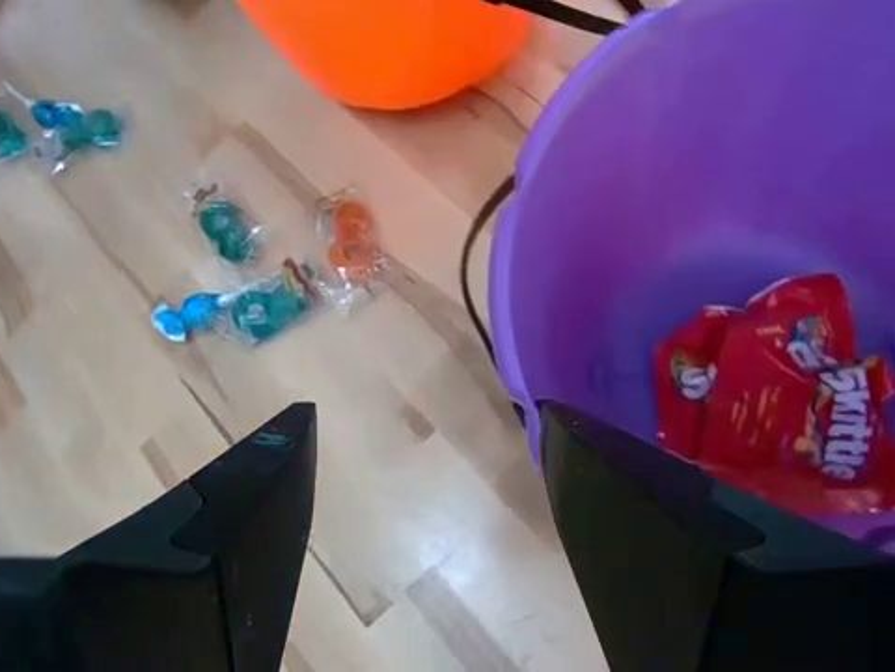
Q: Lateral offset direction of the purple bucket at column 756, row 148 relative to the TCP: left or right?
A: Right
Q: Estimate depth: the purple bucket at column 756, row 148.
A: 8.8 inches
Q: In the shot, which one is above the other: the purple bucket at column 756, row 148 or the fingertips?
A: The purple bucket at column 756, row 148
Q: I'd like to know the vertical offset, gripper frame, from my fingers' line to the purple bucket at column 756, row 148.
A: Up 1.6 inches
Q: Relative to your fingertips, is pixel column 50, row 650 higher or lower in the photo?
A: Lower
